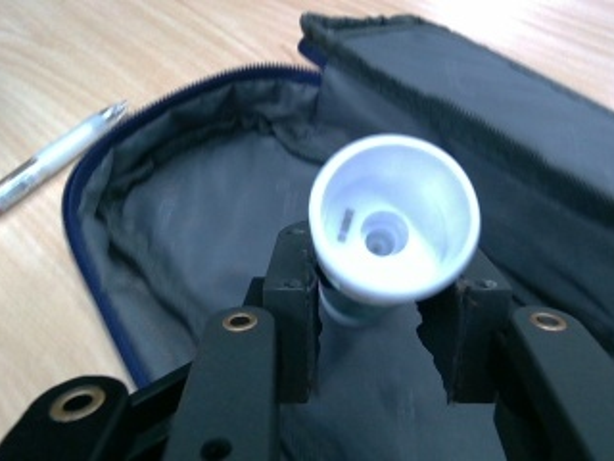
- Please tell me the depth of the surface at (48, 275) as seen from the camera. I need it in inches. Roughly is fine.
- 7 in
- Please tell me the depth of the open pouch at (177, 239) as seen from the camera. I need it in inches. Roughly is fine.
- 7 in
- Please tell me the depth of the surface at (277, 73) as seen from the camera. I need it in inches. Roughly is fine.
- 7 in
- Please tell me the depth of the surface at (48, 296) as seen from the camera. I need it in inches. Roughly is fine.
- 7 in
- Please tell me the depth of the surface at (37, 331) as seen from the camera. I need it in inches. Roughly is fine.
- 7 in
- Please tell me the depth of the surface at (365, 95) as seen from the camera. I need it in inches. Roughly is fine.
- 7 in
